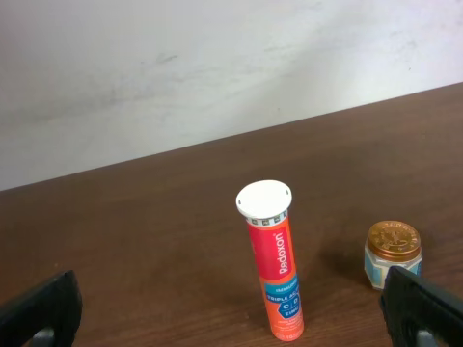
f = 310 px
Which is horizontally closer to the image's left edge, the jar or the tube?
1: the jar
2: the tube
2: the tube
If something struck the jar on its right as seen in the photo, would the jar move toward the edge or the middle of the frame?
1: the middle
2: the edge
1: the middle
